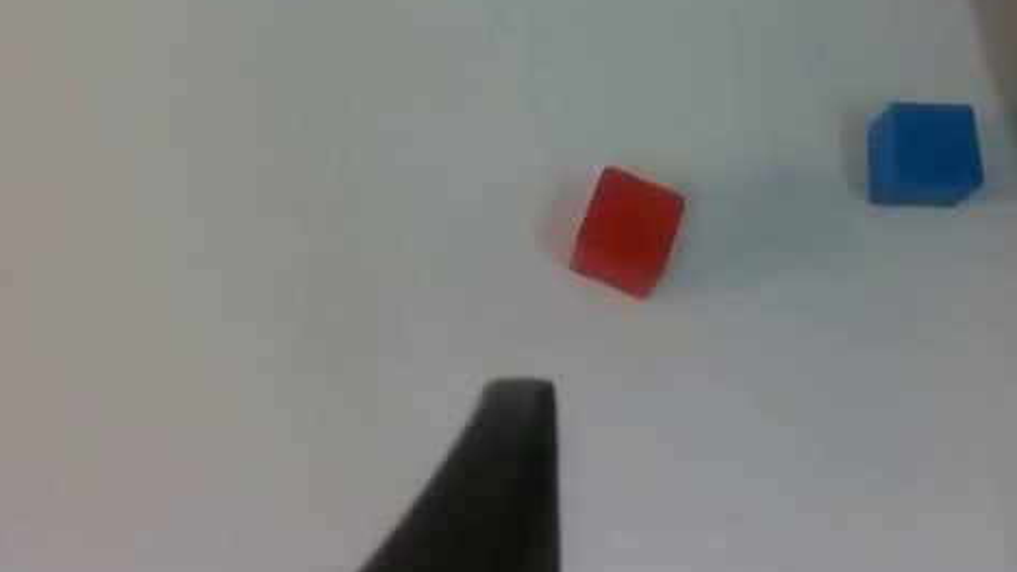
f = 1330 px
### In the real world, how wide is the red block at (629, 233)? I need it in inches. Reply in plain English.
The breadth of the red block at (629, 233) is about 1.2 in.

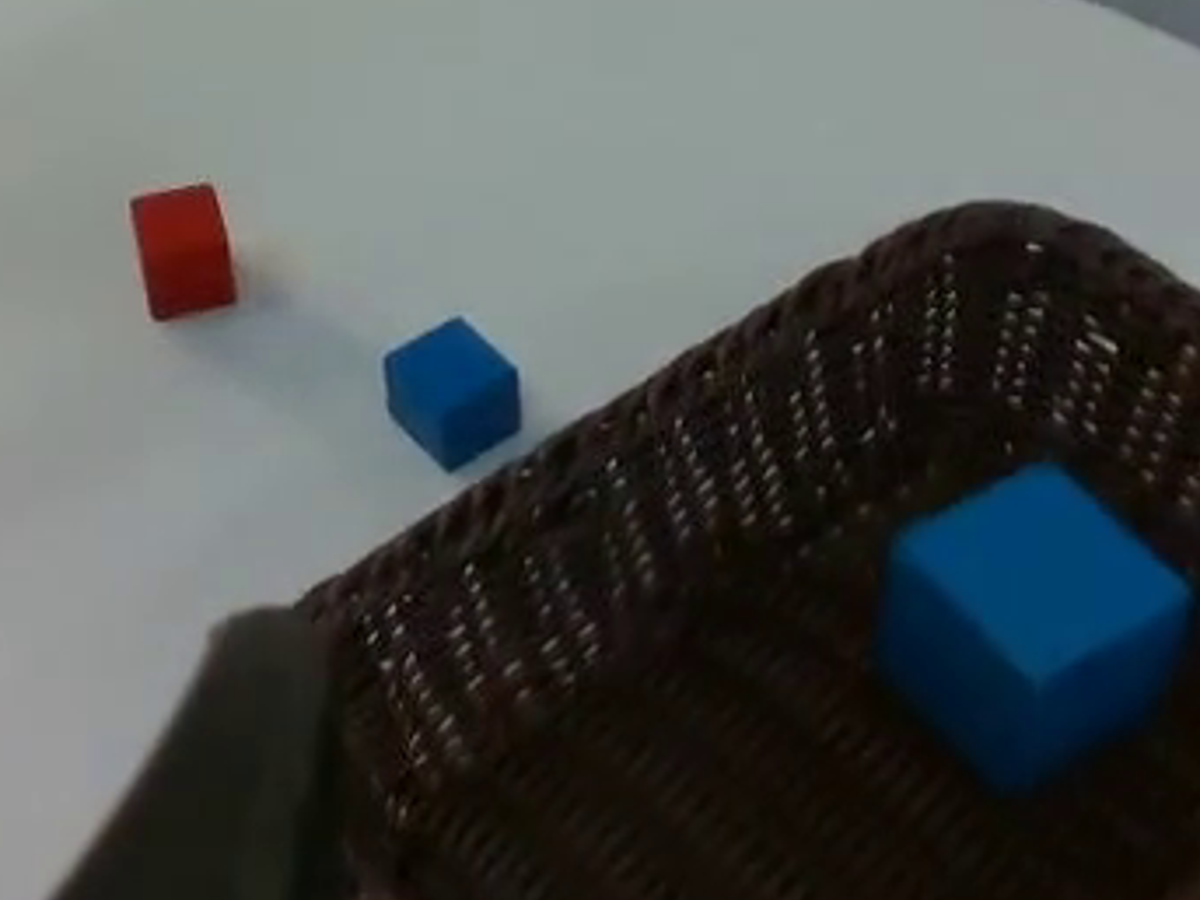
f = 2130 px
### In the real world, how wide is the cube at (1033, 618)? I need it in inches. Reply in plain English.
The breadth of the cube at (1033, 618) is about 2.8 in.

